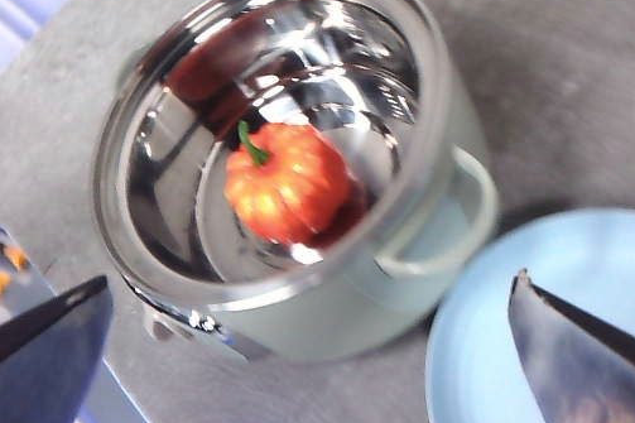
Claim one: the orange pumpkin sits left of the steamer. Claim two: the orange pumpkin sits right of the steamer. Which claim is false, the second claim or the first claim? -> The second claim.
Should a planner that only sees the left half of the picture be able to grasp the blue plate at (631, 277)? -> No.
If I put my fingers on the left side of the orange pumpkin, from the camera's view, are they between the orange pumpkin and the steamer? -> No.
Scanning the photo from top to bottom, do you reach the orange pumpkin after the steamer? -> No.
